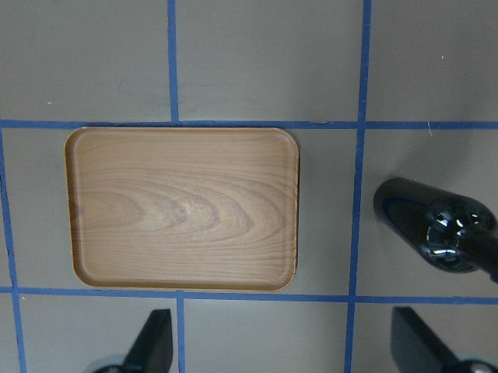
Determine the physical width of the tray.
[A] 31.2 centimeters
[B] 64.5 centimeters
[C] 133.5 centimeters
A
